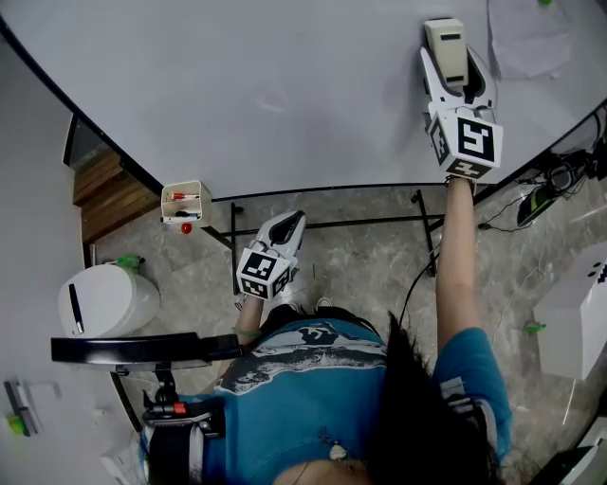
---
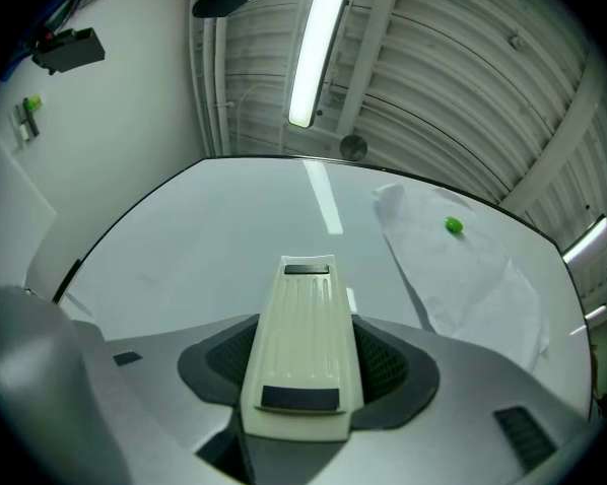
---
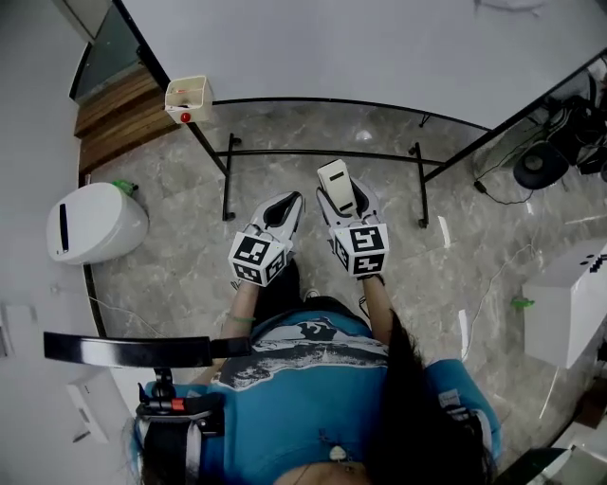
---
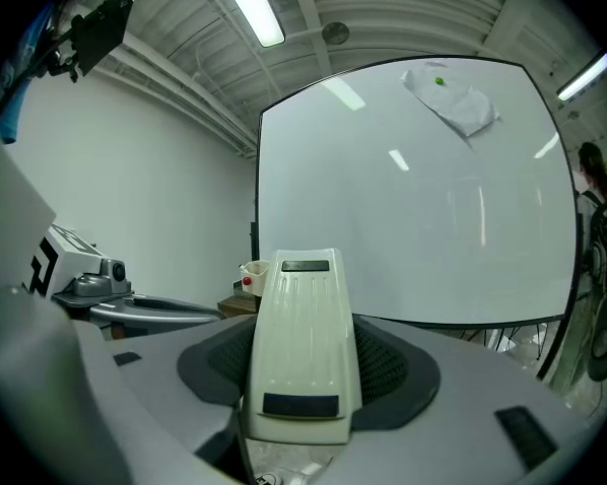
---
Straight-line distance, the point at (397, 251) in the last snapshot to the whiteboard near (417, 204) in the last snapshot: 141mm.
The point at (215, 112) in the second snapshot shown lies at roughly 1208mm from the camera.
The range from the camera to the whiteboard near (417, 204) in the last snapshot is 346mm.
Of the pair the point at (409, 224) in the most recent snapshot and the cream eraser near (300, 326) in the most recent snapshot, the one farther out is the point at (409, 224) in the most recent snapshot.
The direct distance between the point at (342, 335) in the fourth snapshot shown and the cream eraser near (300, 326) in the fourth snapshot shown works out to 26mm.
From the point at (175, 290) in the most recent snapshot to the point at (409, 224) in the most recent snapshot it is 2131mm.
